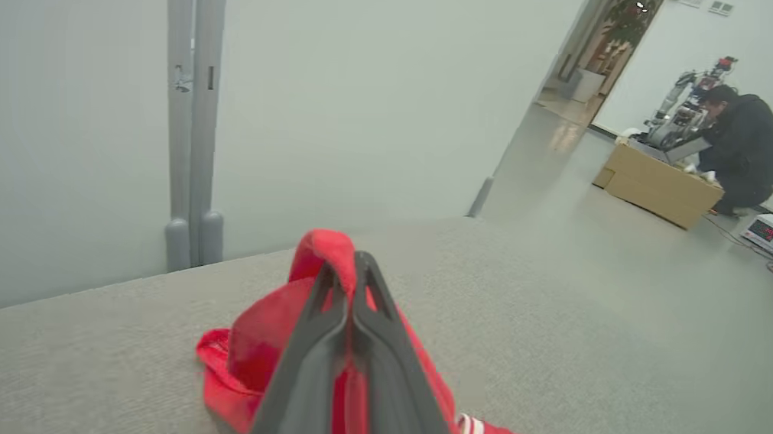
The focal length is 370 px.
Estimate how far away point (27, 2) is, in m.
0.387
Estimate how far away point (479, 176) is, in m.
1.157
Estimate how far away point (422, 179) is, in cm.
100.5
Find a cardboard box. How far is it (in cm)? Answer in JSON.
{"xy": [658, 183], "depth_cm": 217.0}
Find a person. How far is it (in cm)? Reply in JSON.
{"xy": [742, 146], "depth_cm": 243.9}
